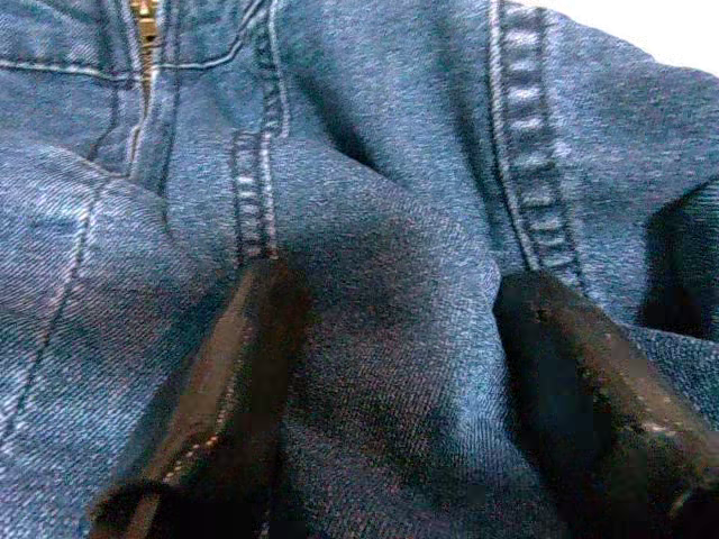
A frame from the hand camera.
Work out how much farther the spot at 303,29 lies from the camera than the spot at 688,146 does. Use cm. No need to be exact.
The spot at 303,29 is farther by 3 centimeters.
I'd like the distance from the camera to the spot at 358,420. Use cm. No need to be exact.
The depth is 8 centimeters.
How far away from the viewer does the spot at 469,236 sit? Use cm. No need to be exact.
Roughly 10 centimeters.
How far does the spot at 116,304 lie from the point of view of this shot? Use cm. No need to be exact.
Approximately 9 centimeters.
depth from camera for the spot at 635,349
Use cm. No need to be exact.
Its depth is about 6 centimeters.
